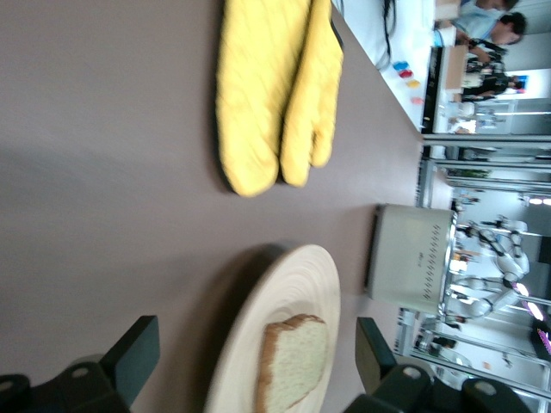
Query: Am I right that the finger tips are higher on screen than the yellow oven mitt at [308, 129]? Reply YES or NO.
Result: NO
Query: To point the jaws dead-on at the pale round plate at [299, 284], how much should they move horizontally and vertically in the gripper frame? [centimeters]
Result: 3.6 cm right, 5.4 cm down
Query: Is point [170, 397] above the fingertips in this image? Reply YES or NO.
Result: NO
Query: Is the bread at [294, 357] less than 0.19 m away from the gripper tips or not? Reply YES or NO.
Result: NO
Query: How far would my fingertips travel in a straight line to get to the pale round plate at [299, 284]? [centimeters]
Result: 26.2 cm
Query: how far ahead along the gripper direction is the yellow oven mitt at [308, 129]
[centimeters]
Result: 21.6 cm
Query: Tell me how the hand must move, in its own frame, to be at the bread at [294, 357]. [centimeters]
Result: 2.9 cm right, 13.9 cm down, 23.2 cm forward
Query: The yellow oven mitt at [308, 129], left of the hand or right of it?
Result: right
